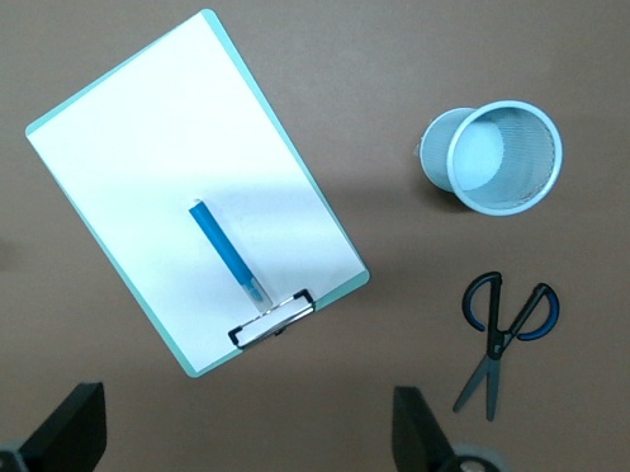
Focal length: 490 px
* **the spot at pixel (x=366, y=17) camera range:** 17.9 inches
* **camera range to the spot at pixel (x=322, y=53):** 18.1 inches
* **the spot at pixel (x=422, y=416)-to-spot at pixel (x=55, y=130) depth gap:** 13.1 inches
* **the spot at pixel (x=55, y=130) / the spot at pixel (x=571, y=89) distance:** 19.8 inches
